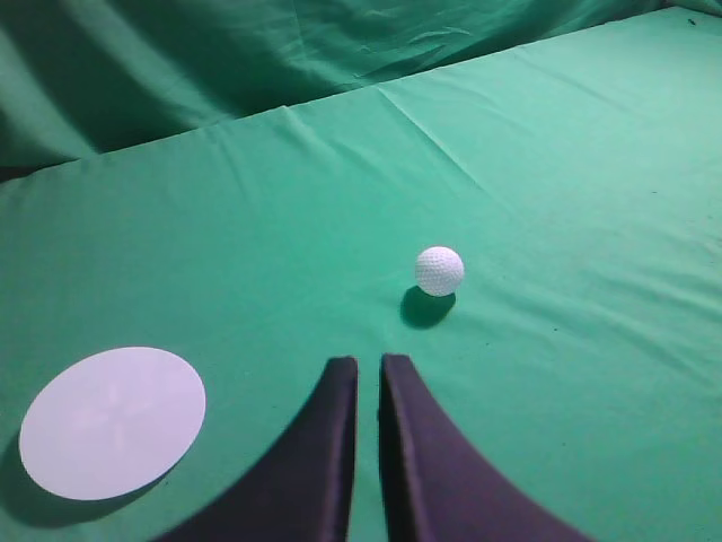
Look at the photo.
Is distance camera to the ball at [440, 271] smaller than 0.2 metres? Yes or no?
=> no
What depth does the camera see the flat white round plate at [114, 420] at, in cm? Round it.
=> 38 centimetres
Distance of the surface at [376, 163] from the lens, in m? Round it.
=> 0.62 metres
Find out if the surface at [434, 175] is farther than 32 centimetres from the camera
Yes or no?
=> yes
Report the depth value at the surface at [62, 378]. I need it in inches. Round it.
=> 16 inches
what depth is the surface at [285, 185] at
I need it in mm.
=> 602 millimetres
